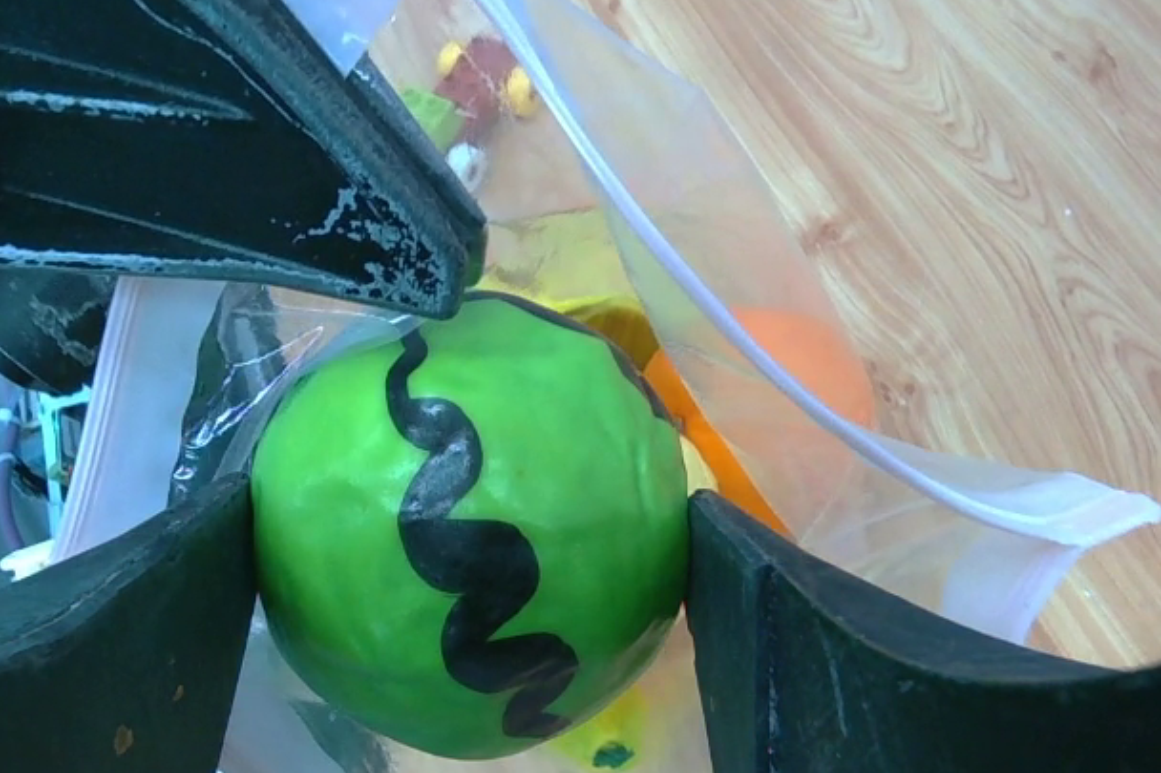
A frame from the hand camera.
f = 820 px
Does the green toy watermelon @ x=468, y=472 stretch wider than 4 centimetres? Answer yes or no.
yes
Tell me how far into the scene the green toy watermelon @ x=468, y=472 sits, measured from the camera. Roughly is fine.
The green toy watermelon @ x=468, y=472 sits about 11 centimetres away.
